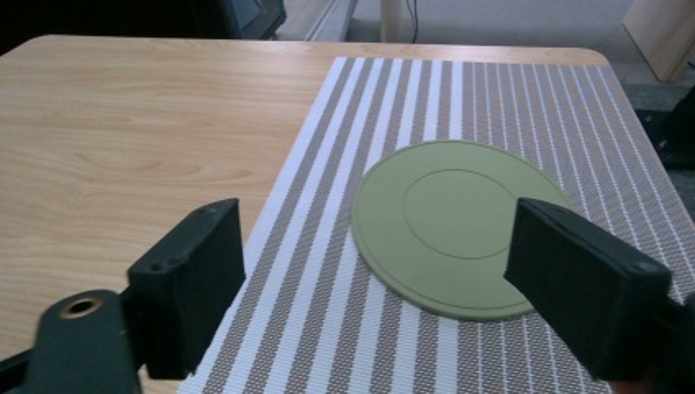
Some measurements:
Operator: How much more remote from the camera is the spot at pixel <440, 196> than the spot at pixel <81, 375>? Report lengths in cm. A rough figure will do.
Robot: 23
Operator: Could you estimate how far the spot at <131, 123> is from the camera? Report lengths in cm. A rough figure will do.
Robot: 38
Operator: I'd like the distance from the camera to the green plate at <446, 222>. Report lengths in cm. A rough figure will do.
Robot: 25
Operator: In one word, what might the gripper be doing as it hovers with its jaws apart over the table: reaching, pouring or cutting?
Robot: Reaching
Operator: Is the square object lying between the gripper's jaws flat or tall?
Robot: It isn't square; the object between the jaws is round, and it looks flat.
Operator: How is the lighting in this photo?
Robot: The scene is lit softly and evenly enough to see the tabletop clearly.
